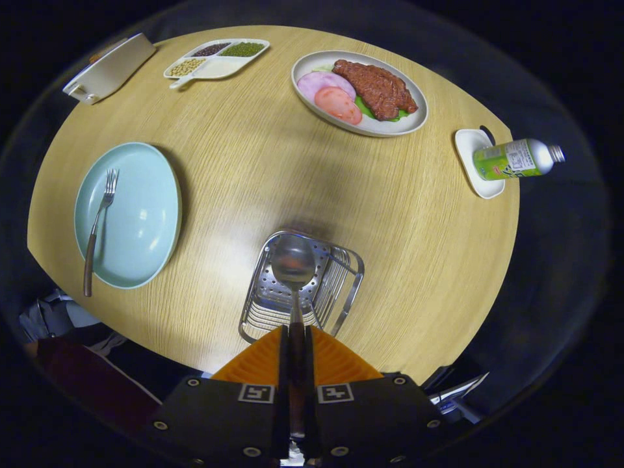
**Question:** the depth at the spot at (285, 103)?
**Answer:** Roughly 23.4 centimetres.

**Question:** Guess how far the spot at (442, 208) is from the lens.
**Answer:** It's about 27.3 centimetres away.

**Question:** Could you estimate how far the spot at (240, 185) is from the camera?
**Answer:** Its depth is about 23.4 centimetres.

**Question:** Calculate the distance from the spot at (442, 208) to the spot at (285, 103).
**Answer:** Looks like 27.9 centimetres.

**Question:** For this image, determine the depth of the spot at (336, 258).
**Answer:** Somewhere near 24.4 centimetres.

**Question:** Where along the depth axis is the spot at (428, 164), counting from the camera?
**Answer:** About 26.7 centimetres.

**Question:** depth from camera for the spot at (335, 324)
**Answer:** The depth is 25.2 centimetres.

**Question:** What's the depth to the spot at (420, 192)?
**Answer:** Estimated at 26.6 centimetres.

